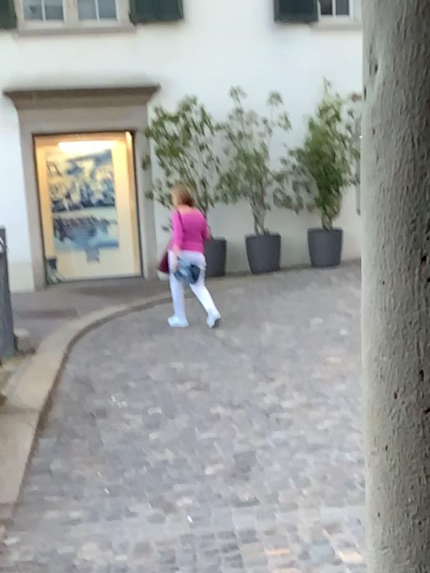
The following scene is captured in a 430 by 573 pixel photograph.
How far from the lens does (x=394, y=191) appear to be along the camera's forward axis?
141cm

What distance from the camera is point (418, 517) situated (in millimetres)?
1416

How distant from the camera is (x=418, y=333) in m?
1.39

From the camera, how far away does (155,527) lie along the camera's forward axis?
4.64m

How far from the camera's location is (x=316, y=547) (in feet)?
13.8
